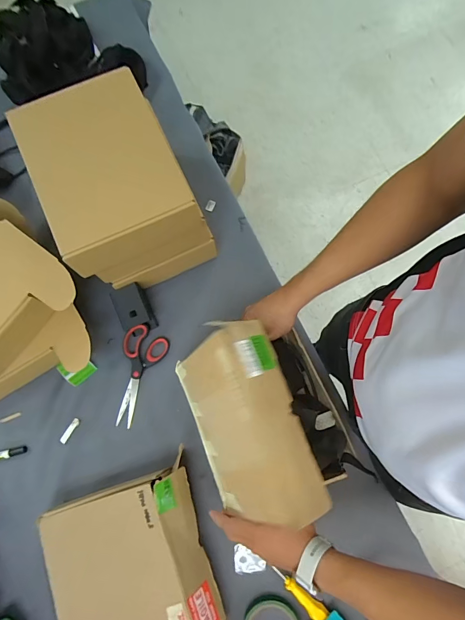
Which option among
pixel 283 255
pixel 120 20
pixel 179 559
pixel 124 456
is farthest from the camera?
pixel 283 255

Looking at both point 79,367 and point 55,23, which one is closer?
point 79,367

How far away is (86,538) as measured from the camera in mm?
531

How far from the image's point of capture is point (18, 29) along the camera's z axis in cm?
78.4

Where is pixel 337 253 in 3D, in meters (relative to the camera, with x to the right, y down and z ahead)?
(0.144, -0.074, 0.484)

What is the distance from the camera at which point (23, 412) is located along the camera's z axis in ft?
2.164

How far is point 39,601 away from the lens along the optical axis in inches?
22.72

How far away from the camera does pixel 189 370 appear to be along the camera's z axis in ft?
1.826

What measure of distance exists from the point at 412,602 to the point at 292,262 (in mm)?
1248

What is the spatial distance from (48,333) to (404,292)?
55.1 cm

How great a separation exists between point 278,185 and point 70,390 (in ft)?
3.976

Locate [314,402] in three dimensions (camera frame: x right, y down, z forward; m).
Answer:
(0.147, 0.167, 0.613)

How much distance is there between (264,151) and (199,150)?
2.958 feet

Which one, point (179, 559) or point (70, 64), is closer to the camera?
point (179, 559)

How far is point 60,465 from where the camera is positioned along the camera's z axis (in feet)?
2.061

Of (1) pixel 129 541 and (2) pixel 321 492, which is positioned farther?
(1) pixel 129 541

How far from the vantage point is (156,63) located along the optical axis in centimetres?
86.0

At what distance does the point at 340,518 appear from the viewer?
580 mm

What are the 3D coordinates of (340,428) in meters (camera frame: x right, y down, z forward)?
(0.186, 0.204, 0.581)

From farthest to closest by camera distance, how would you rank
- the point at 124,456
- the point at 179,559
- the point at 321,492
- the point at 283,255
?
the point at 283,255 > the point at 124,456 > the point at 179,559 > the point at 321,492

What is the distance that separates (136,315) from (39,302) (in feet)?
0.503

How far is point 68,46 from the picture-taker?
0.800m

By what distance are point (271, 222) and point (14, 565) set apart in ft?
4.380
